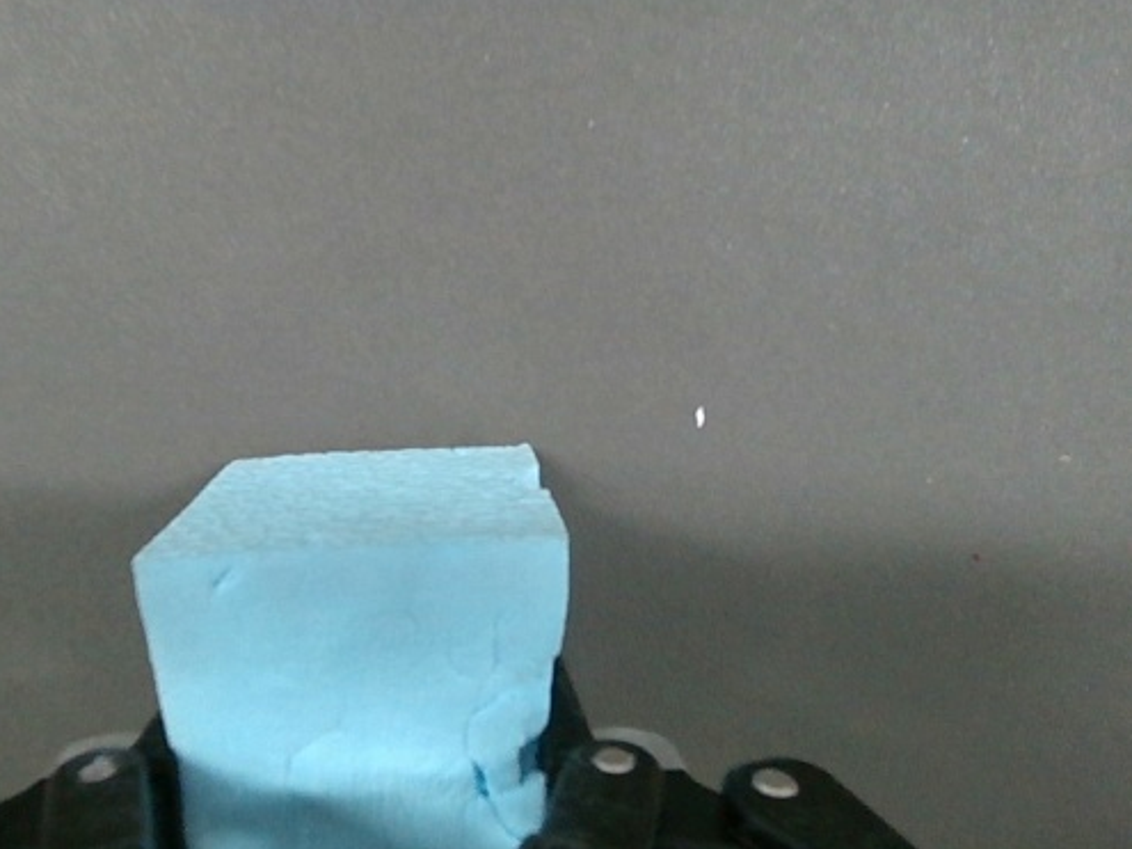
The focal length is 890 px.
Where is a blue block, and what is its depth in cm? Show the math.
Location: (353, 609)
Edge pixels: (158, 687), (549, 687)
Span in pixels = 549 - 158 = 391 px
Real span ~ 5.5 cm
Depth = focal length * real span / span in pixels = 890 * 5.5 / 391 = 12.5 cm
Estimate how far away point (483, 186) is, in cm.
17.4
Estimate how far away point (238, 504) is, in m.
0.14
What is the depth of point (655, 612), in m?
0.18
